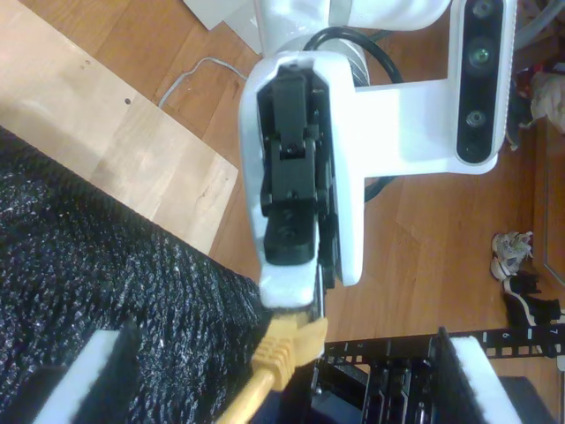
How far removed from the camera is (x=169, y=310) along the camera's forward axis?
21.24 inches

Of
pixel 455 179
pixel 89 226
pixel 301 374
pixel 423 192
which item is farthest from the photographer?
pixel 455 179

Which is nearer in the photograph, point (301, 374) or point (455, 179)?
point (301, 374)

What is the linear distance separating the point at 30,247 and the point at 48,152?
155mm

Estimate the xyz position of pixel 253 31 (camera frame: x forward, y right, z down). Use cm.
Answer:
(181.5, -11.8, -60.0)

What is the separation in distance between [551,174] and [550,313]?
888 mm

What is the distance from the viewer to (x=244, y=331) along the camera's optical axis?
59.8 centimetres

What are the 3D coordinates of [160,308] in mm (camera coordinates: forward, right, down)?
(533, -127, 97)

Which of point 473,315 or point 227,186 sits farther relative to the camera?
point 473,315

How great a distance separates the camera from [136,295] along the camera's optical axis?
51.8cm

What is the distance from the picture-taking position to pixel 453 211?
8.800 ft

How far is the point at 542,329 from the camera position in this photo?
1.639 feet

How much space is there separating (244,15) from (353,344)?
4.552 feet

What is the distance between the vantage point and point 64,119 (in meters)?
0.60

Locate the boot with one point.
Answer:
(287,343)

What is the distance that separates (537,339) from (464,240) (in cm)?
230.5

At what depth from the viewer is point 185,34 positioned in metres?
1.70

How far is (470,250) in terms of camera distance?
2726mm
